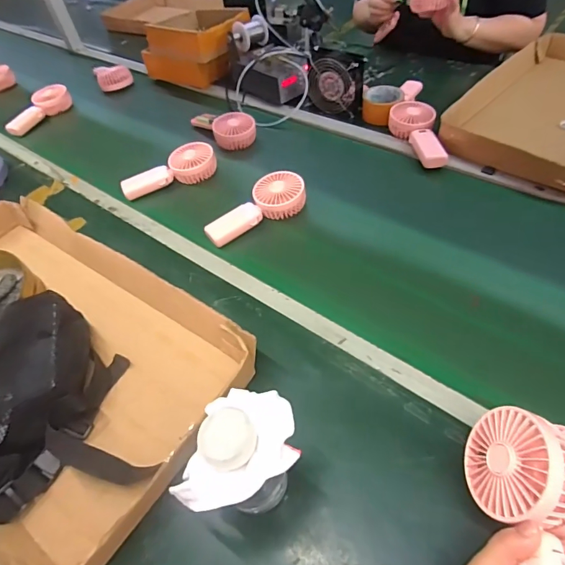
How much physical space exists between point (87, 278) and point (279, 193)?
0.328 meters

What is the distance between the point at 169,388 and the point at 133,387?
4.7 cm

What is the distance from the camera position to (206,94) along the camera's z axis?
104.2 cm

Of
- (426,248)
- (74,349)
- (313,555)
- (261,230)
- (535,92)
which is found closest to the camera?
(313,555)

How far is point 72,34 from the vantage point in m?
1.262

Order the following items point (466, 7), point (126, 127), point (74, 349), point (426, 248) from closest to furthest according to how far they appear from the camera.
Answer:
point (74, 349), point (426, 248), point (466, 7), point (126, 127)

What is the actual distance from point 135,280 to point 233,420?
329 millimetres

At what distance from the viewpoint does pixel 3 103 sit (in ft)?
3.821

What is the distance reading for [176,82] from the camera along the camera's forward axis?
1054mm

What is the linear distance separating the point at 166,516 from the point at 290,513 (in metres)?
0.125

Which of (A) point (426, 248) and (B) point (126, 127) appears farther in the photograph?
(B) point (126, 127)

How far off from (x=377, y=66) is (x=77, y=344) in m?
0.939

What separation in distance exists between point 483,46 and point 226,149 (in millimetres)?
681

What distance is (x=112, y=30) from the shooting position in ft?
4.393

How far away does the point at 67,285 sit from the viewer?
632 millimetres

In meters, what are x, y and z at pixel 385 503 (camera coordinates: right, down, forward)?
(0.100, 0.215, 0.405)

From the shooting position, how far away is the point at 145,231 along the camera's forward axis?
0.704m

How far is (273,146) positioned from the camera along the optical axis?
846 millimetres

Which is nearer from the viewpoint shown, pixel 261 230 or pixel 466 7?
pixel 261 230

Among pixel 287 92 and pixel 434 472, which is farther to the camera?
pixel 287 92

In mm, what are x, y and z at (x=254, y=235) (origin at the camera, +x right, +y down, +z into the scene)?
(-46, -79, 684)

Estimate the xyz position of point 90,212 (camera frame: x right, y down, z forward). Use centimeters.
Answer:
(-35.0, -12.8, 75.2)

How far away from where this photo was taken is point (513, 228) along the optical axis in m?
0.647
